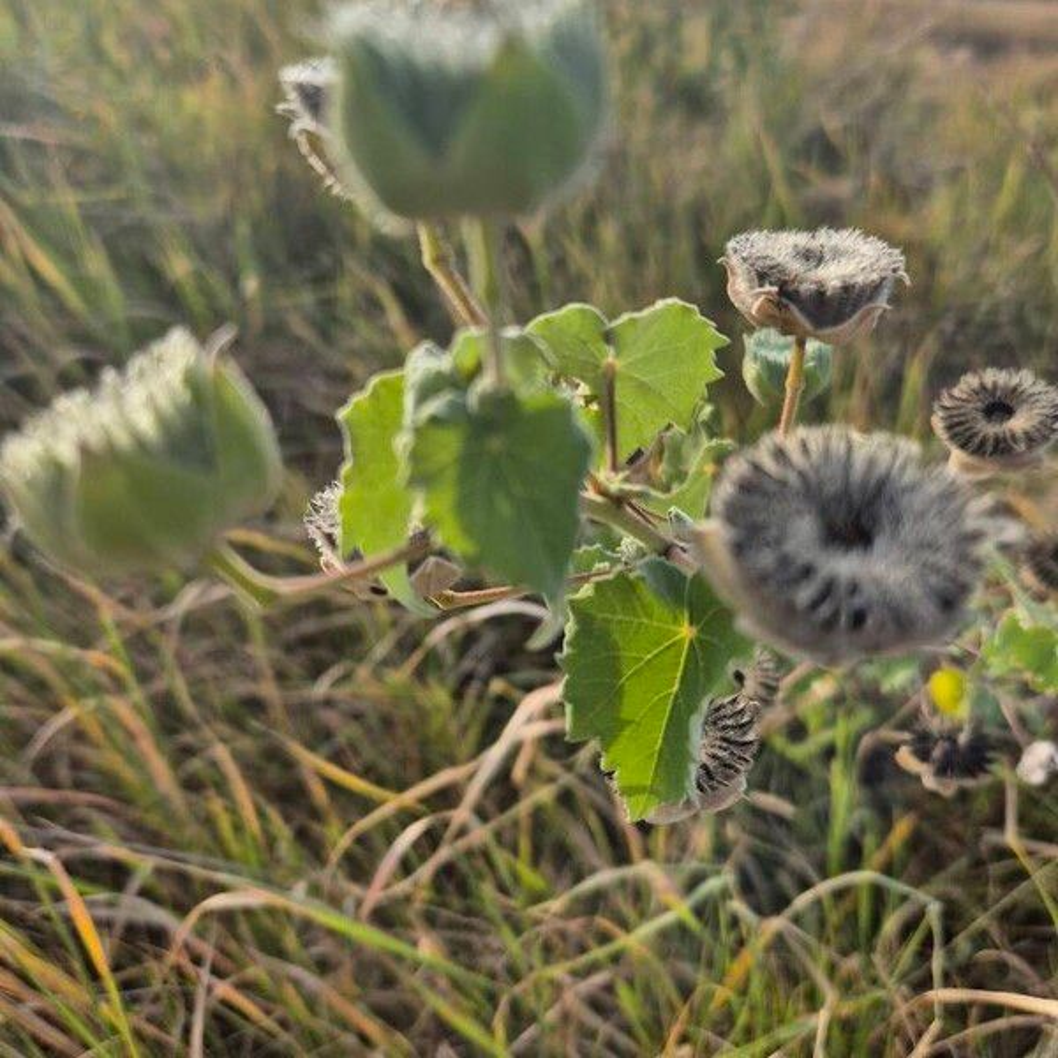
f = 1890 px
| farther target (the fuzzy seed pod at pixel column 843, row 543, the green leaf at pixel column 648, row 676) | the green leaf |
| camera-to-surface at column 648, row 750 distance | 0.200 m |
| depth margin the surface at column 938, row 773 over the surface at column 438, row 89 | 0.149 m |
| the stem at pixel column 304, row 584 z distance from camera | 0.164 m |
